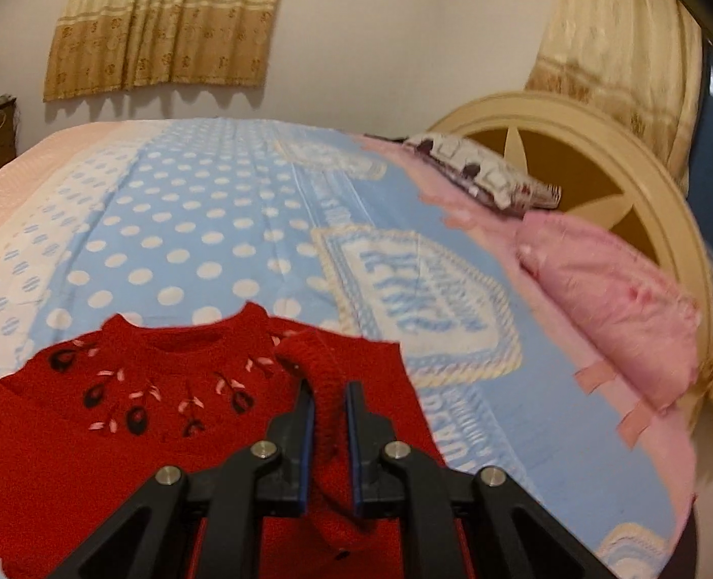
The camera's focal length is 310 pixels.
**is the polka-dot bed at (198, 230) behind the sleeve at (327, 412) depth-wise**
Yep

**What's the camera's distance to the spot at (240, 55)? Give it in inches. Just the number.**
55.5

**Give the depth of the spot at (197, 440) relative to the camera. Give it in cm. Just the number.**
19.3

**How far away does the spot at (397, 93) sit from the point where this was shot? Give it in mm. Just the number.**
1959

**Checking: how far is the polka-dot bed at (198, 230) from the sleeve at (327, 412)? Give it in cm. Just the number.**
40.4

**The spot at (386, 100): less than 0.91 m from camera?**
Nope

